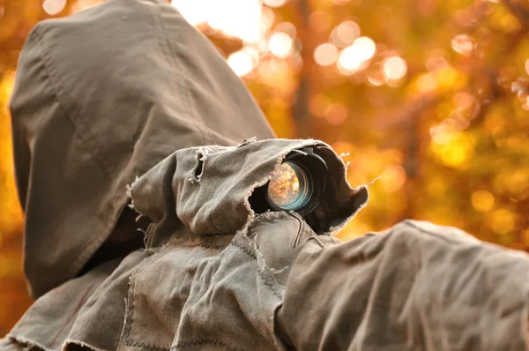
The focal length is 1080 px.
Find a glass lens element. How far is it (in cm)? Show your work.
Location: (288, 187)
Opposite edges: (286, 161), (290, 209)
Size in pixels = sqrt((290 - 286)^2 + (209 - 161)^2) = 48 px
Real size ≈ 4.8 cm
Distance from the camera = focal length * real size / size in pixels = 1080 * 4.8 / 48 = 108.0 cm
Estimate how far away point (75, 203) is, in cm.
143.9
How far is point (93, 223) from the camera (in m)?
1.400
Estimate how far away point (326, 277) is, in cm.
91.9
